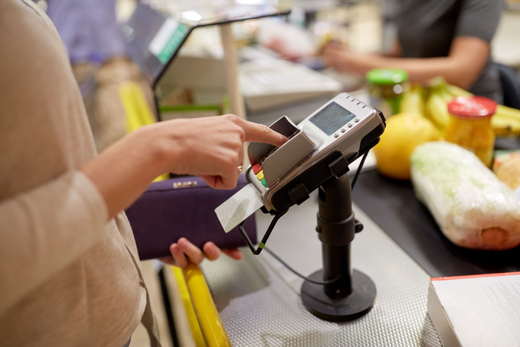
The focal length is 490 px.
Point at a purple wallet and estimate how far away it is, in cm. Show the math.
Position in the image: (183, 216)
Endpoints: (128, 219), (253, 214)
Size in the image = sqrt((253 - 128)^2 + (219 - 214)^2) = 125 px
Real size ≈ 17.7 cm
Distance = focal length * real size / size in the image = 490 * 17.7 / 125 = 69.4 cm
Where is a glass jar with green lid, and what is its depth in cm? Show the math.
Position in the image: (387, 88)
Endpoints: (386, 115), (387, 68)
Size in the image = sqrt((387 - 386)^2 + (115 - 68)^2) = 47 px
Real size ≈ 9.9 cm
Distance = focal length * real size / size in the image = 490 * 9.9 / 47 = 103.2 cm
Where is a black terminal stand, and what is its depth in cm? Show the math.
Position in the image: (338, 259)
Endpoints: (335, 177), (339, 320)
Size in the image = sqrt((339 - 335)^2 + (320 - 177)^2) = 143 px
Real size ≈ 18.4 cm
Distance = focal length * real size / size in the image = 490 * 18.4 / 143 = 63.0 cm
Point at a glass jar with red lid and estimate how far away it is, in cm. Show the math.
Position in the image: (472, 125)
Endpoints: (463, 97), (488, 167)
Size in the image = sqrt((488 - 463)^2 + (167 - 97)^2) = 74 px
Real size ≈ 12.2 cm
Distance = focal length * real size / size in the image = 490 * 12.2 / 74 = 80.8 cm
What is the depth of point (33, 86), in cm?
43.5
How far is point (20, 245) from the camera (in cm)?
38.6
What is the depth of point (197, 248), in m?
0.695
